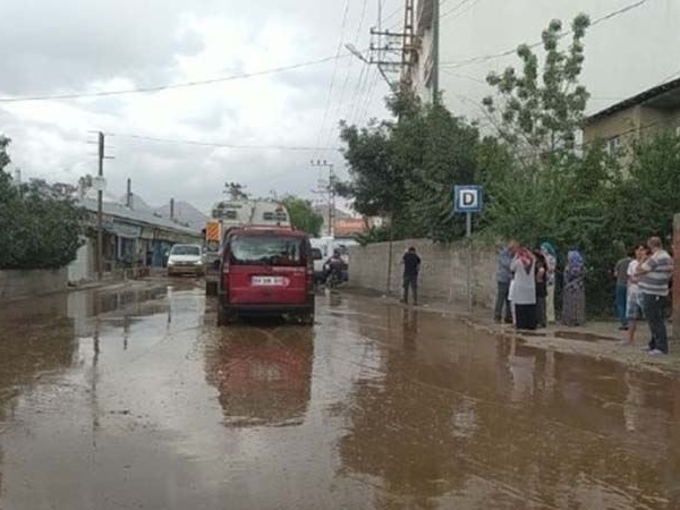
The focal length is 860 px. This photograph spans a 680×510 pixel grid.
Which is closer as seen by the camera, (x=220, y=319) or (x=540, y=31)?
(x=220, y=319)

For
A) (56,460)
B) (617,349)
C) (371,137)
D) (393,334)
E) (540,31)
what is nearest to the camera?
(56,460)

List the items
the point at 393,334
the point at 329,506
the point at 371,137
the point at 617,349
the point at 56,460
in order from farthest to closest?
the point at 371,137, the point at 393,334, the point at 617,349, the point at 56,460, the point at 329,506

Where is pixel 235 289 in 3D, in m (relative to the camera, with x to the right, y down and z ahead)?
(-2.01, 0.66, 16.64)

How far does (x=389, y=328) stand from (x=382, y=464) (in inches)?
426

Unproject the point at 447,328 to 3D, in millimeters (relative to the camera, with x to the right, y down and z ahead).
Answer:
(2175, 1484, 17509)

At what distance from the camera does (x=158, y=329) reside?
53.4 feet

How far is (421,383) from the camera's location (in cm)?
1017

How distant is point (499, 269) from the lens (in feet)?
58.8

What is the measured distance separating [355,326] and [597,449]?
417 inches

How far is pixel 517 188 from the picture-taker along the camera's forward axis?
18.3 m

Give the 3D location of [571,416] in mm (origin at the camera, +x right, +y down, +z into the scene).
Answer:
(2259, 1574, 8371)

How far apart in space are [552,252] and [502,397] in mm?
8506

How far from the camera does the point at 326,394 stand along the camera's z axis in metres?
9.36

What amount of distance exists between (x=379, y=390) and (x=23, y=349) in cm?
651

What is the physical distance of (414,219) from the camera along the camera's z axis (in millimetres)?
27414

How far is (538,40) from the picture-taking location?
39.3 m

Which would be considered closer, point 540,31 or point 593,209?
point 593,209

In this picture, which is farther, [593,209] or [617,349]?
[593,209]

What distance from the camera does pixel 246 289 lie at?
54.6 feet

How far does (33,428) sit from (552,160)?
14.8 metres

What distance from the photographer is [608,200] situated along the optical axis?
1897cm

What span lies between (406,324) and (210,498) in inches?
504
